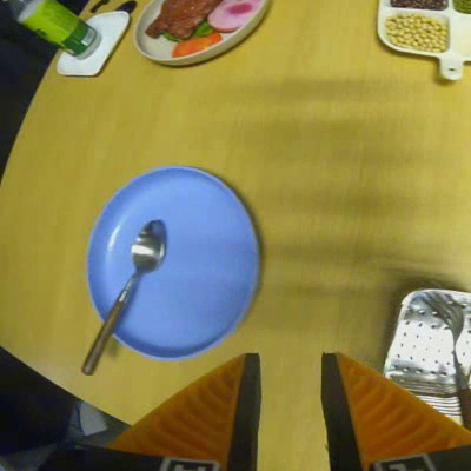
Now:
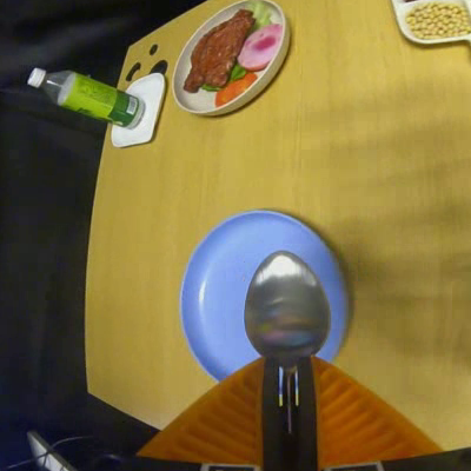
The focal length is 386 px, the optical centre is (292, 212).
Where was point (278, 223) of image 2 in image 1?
[206, 184]
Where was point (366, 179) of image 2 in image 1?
[301, 162]
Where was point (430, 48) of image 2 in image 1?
[399, 56]
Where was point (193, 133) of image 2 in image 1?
[141, 77]
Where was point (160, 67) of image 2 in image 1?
[128, 7]
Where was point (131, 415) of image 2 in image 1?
[13, 354]
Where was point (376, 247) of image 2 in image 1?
[295, 230]
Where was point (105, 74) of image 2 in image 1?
[72, 1]
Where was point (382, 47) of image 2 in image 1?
[353, 42]
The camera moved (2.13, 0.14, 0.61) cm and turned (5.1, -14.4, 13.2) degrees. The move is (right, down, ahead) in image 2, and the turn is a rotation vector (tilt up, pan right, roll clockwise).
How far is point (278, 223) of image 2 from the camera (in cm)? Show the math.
In image 1: (206, 184)
Lens distortion: too large to triangulate
Depth ≈ 38.6 cm
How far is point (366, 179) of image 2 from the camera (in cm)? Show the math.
In image 1: (301, 162)
Lens distortion: too large to triangulate
Depth ≈ 35.1 cm
